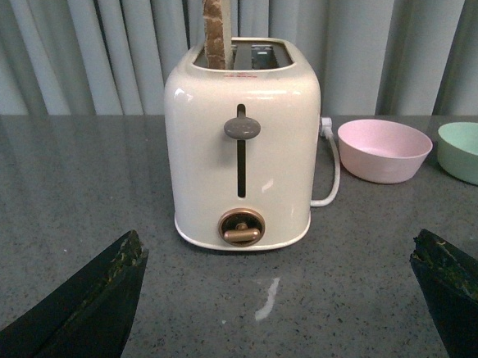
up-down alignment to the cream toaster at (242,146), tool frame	down: 3.5 cm
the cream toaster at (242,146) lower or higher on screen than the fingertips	higher
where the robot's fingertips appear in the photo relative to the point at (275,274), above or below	above
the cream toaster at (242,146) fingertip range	13.7 cm
